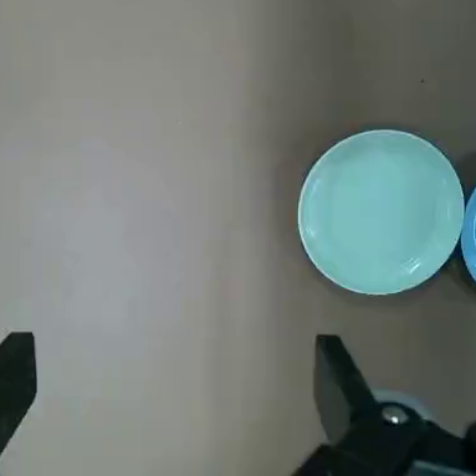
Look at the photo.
- Tell me how wide the green plate seen at (382, 196) is. (in mm)
- Approx. 197 mm.
- From this vantage point, how far off is the green plate seen at (382, 196) in mm?
- Approx. 593 mm.
